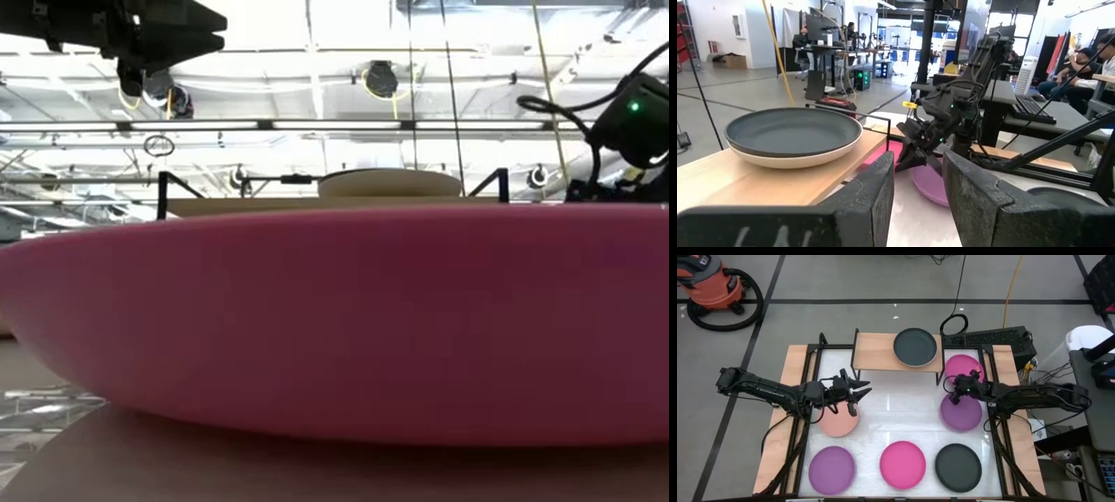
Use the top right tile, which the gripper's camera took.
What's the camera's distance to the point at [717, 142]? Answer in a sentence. From the lens, the point at [717, 142] is about 2.17 meters away.
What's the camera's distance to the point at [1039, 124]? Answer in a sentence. From the lens, the point at [1039, 124] is about 0.89 meters away.
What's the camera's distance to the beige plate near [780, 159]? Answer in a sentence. From the lens, the beige plate near [780, 159] is about 0.28 meters away.
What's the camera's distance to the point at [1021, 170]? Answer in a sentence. From the lens, the point at [1021, 170] is about 0.64 meters away.
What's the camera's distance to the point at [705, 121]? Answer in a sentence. From the lens, the point at [705, 121] is about 2.62 meters away.
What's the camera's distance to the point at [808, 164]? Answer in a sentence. From the lens, the point at [808, 164] is about 0.30 meters away.
